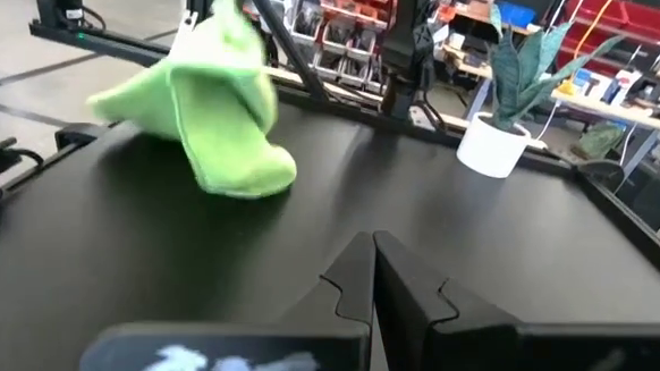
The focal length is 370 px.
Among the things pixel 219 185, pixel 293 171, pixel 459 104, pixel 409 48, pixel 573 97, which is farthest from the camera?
pixel 459 104

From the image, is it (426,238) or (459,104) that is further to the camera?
(459,104)

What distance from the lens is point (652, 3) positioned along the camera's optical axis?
3.169 m

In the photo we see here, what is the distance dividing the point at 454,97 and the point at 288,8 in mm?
1893

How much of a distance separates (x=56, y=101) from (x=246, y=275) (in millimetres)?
2363

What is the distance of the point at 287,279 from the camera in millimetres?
303

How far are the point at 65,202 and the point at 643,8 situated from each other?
4.417 m

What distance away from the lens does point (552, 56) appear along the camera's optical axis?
1.739 ft

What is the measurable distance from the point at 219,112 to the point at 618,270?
491mm

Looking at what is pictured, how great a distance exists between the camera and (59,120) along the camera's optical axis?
75.35 inches

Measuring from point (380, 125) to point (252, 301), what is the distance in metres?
0.435

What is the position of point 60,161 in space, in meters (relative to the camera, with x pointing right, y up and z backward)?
(-0.261, 0.023, -0.358)

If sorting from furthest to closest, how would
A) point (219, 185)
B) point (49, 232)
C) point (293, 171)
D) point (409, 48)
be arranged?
point (409, 48) > point (293, 171) > point (219, 185) > point (49, 232)

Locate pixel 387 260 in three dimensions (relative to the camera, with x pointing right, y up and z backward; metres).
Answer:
(0.013, -0.017, -0.085)

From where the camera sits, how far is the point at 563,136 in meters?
3.594

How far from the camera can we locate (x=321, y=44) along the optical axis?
2.207 meters

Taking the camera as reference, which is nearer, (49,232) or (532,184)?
(49,232)

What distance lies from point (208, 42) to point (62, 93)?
2.432m

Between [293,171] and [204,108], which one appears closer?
[204,108]

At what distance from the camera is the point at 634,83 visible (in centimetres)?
207.9

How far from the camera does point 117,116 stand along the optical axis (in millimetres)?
400

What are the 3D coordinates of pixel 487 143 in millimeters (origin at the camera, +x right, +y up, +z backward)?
(241, 64, -562)

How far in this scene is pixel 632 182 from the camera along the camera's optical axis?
100.75 inches
